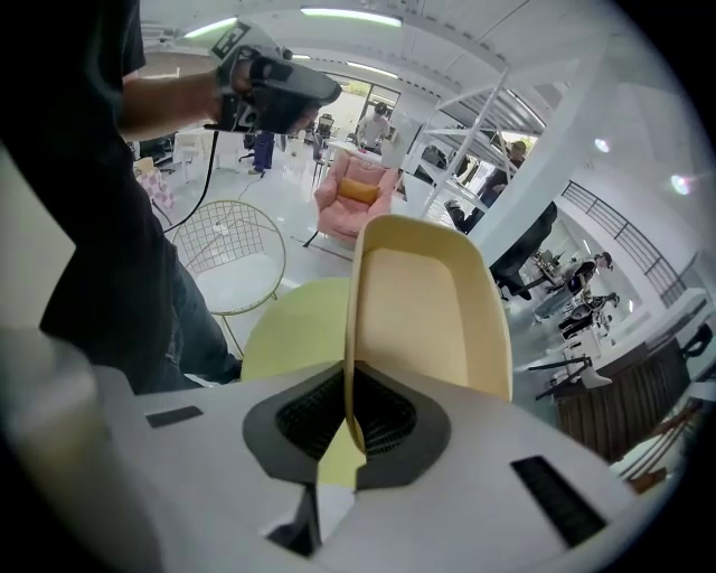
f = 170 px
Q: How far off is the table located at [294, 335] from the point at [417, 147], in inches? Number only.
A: 244.2
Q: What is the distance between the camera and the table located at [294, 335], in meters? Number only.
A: 0.433
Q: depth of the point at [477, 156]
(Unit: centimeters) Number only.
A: 145.1
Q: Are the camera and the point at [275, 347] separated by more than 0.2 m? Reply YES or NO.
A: YES
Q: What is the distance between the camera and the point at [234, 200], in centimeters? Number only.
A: 67.4
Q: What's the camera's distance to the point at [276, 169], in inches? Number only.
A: 108.1
